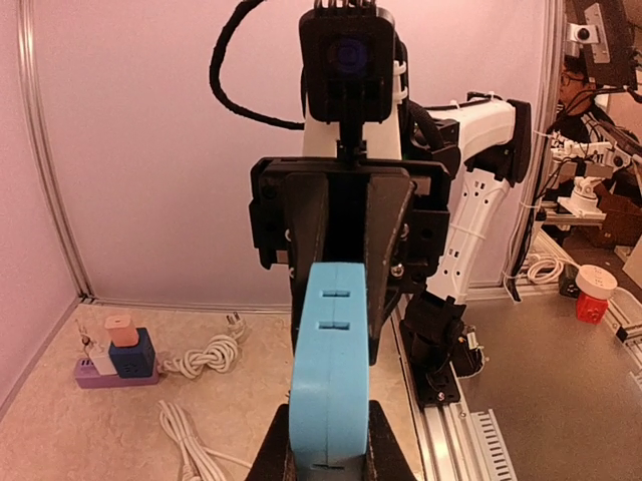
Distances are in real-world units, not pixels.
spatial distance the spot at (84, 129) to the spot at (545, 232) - 1294 millimetres
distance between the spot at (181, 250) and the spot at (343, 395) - 713 millimetres
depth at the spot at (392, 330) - 648 millimetres
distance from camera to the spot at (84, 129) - 582 millimetres
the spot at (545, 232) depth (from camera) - 1001 millimetres
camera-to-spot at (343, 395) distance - 70 millimetres
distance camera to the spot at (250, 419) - 474 millimetres
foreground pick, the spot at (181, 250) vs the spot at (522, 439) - the spot at (522, 439)
